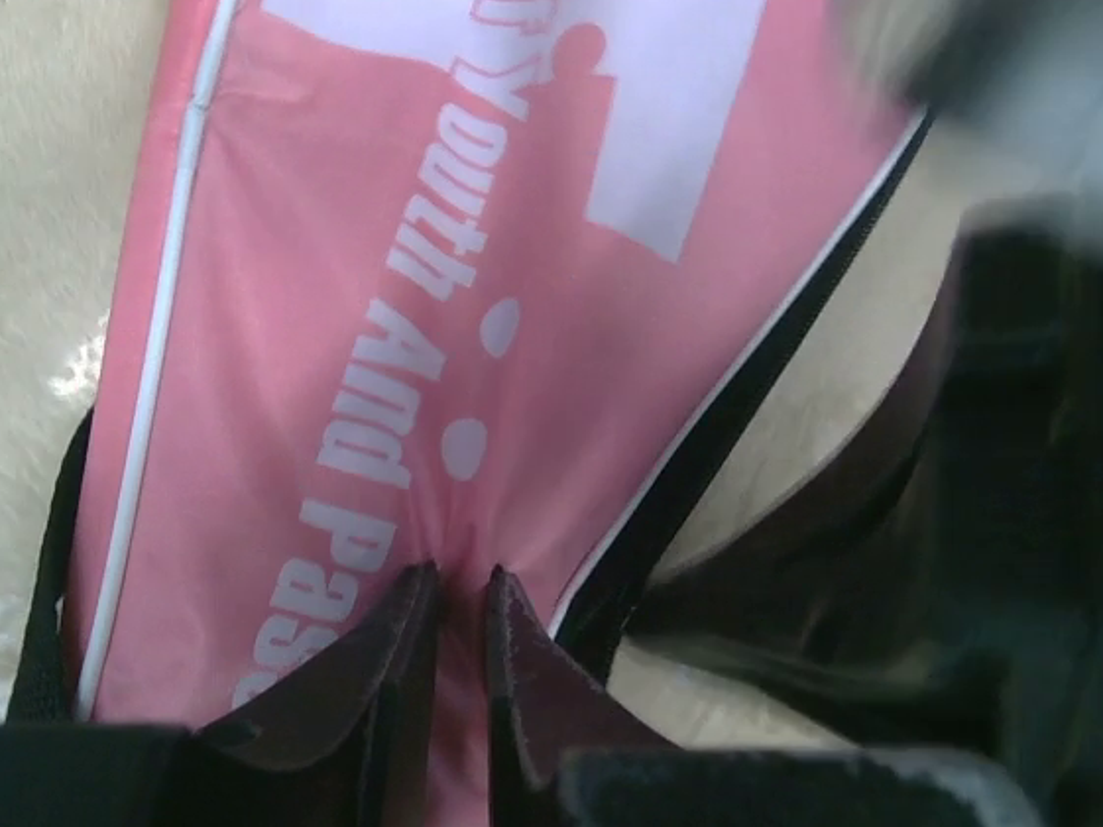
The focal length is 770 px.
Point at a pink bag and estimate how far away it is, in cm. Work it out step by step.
Location: (463, 240)
Opposite edges: (133, 193), (658, 476)
Span in the image = √((658 - 133)² + (476 - 193)²) = 596 px
True span ≈ 11.7 cm
Distance from the camera = focal length · true span / span in the image = 770 · 11.7 / 596 = 15.1 cm
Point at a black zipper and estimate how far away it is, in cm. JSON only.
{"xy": [590, 633], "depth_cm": 17.3}
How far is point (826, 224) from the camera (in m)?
0.19
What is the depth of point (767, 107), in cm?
17.7
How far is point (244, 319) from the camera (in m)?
0.14
